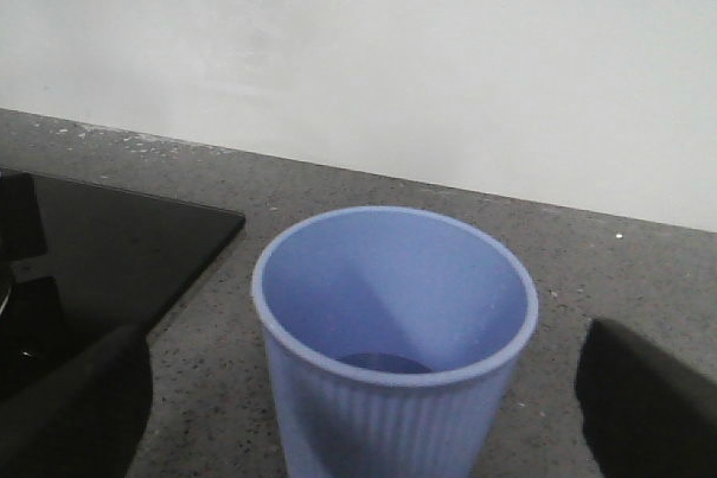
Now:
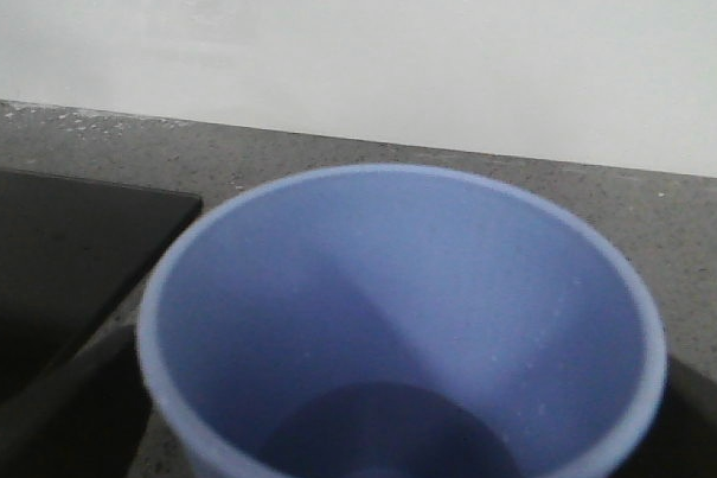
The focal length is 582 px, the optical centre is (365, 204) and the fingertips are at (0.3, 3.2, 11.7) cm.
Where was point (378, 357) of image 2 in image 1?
[375, 335]
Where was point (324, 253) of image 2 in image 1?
[350, 262]
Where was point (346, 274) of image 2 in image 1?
[363, 277]
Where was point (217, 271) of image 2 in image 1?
[284, 271]
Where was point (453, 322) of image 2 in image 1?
[425, 315]
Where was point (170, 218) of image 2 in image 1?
[221, 231]
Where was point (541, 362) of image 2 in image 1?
[482, 339]
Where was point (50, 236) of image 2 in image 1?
[128, 241]
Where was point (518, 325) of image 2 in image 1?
[468, 315]
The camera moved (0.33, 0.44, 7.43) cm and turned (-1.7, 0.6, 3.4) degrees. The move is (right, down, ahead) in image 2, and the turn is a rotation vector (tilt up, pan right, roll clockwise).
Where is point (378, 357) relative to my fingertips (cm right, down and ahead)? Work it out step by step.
In image 1: (375, 335)
Lens distortion: small
Corrected for the turn = (375, 335) rotated by (1.7, -0.6, -3.4) degrees = (376, 316)
Disparity in y = 316 - 357 = -41 px
Pixels from centre = 316 - 204 = 112 px
Depth = (focal length * move down - pixels from centre * move ahead) / disparity = (582 * 0.44 - 112 * 7.43) / (-41) = (256.08 - 832.16) / (-41) = -576.08 / (-41) = 14.1 cm
Right of the camera = (x - centre x) * depth / focal length = (378 - 365) * 14.1 / 582 = 0.3 cm
Down from the camera = (y - centre y) * depth / focal length = (357 - 204) * 14.1 / 582 = 3.7 cm
From the fingertips = (right, down, depth) - fingertips = (0.3, 3.7, 14.1) - (0.3, 3.2, 11.7) = (0.0, 0.5, 2.4) cm
Would closing now pinch that exact spot? no
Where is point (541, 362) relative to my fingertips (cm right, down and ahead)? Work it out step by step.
In image 1: (482, 339)
Lens distortion: small
Corrected for the turn = (482, 339) rotated by (1.7, -0.6, -3.4) degrees = (482, 314)
Disparity in x = 482 - 541 = -59 px
Pixels from centre = 482 - 365 = 117 px
Depth = (focal length * move right - pixels from centre * move ahead) / disparity = (582 * 0.33 - 117 * 7.43) / (-59) = (192.06 - 869.31) / (-59) = -677.25 / (-59) = 11.5 cm
Right of the camera = (x - centre x) * depth / focal length = (541 - 365) * 11.5 / 582 = 3.5 cm
Down from the camera = (y - centre y) * depth / focal length = (362 - 204) * 11.5 / 582 = 3.1 cm
From the fingertips = (right, down, depth) - fingertips = (3.5, 3.1, 11.5) - (0.3, 3.2, 11.7) = (3.2, -0.1, -0.2) cm
Would closing now pinch that exact spot? maybe
